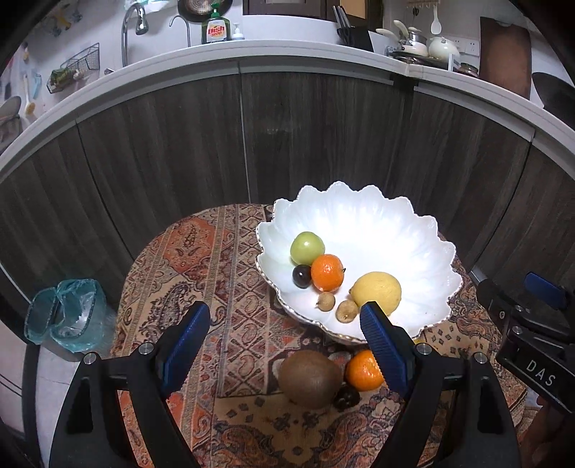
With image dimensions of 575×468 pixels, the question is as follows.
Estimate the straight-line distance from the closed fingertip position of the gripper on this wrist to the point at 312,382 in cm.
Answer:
9.9

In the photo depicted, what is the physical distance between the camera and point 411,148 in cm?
49.9

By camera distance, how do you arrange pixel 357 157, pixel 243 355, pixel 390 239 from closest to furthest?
1. pixel 243 355
2. pixel 390 239
3. pixel 357 157

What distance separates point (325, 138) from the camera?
50.2 centimetres

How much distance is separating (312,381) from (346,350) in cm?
7.8

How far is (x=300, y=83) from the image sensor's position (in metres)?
0.391

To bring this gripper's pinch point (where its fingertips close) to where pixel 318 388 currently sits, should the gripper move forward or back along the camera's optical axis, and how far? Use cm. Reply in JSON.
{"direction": "forward", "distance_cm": 3.5}

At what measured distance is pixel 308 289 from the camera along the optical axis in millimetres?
287

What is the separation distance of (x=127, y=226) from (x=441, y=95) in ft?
2.865

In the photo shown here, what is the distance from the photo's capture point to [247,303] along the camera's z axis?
0.279 m

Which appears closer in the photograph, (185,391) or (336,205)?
(185,391)

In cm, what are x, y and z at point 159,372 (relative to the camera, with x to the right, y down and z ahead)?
(-4.5, 4.6, 6.0)

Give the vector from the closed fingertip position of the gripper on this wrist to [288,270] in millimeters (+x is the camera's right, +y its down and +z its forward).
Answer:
(5, 0, 167)

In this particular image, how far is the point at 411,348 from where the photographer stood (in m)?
0.071

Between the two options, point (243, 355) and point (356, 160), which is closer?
point (243, 355)

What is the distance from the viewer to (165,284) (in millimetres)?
293

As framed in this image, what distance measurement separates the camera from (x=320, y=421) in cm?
17.1

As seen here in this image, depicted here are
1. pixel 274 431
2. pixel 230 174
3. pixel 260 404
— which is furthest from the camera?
pixel 230 174

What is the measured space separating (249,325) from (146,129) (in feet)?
1.465

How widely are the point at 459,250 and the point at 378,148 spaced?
1.179 feet

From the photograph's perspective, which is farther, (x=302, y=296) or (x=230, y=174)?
(x=230, y=174)

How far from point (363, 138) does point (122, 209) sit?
67.1 centimetres

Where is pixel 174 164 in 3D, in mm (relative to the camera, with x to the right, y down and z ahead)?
(-255, -185, 439)

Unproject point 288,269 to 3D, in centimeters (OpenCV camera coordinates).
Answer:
(0.4, 3.3, 30.0)

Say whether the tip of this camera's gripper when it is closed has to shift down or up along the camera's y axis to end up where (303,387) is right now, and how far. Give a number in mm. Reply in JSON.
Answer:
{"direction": "down", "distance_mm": 92}

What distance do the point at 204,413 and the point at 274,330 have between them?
0.132 metres

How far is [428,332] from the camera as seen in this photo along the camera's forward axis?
0.234 meters
